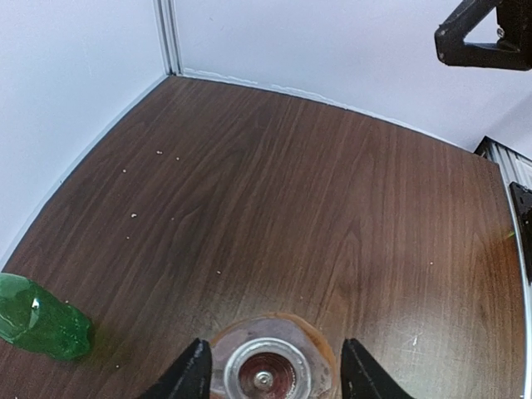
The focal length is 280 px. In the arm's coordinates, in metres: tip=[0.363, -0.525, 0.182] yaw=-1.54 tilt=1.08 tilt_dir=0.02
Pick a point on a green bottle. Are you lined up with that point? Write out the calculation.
Green bottle: at (45, 315)
Where the gripper would land if it went straight down: (270, 376)
Error right in the picture ≈ -0.183 m
Error up in the picture ≈ 0.014 m
Picture right, in the arm's axes = (cos(yaw), sin(yaw)) = (cos(-1.54), sin(-1.54)) = (0.031, -1.000)
Picture up, in the arm's axes = (-sin(yaw), cos(yaw)) = (1.000, 0.031)
Move = error right · picture right + error up · picture up = -0.183 · (0.031, -1.000) + 0.014 · (1.000, 0.031) = (0.008, 0.183) m
Goal = tip + move = (0.363, -0.525) + (0.008, 0.183) = (0.371, -0.342) m
Distance to move = √(0.008² + 0.183²) = 0.183 m
Lined up (within 0.02 m)? 0.183 ≥ 0.02, so no
